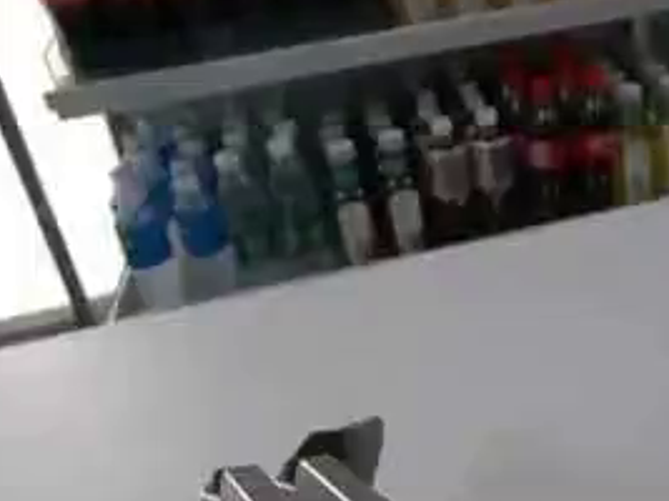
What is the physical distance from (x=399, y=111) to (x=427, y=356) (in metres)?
0.985

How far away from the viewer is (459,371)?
0.326 metres

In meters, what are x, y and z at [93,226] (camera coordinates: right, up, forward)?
(-0.509, 0.053, 1.941)

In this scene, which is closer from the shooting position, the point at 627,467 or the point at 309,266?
the point at 627,467

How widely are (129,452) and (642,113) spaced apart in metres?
1.044

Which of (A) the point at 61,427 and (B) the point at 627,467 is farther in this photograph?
(A) the point at 61,427

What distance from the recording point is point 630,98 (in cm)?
116.1

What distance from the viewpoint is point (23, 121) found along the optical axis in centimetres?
183.2

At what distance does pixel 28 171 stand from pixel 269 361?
79.4cm

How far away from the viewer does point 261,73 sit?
110.7 centimetres

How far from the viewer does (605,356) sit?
0.314 meters

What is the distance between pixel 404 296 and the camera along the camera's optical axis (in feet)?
1.258

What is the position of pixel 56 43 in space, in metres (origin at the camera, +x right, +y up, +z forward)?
(-0.369, 0.282, 1.216)

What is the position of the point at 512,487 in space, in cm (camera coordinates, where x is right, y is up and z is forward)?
(5.9, -7.8, 26.7)

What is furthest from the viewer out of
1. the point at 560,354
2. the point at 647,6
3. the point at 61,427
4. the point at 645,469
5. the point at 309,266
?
the point at 309,266

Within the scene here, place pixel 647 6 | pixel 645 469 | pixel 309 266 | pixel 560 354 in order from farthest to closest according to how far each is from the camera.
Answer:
pixel 309 266 → pixel 647 6 → pixel 560 354 → pixel 645 469

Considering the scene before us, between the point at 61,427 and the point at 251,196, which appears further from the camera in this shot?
the point at 251,196

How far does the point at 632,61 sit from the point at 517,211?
1.140ft

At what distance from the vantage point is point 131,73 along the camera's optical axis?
1110mm

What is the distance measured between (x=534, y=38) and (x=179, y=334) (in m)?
1.058

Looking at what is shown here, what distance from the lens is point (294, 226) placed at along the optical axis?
1222 mm

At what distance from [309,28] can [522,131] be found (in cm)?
33.6

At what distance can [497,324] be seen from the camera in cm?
34.9
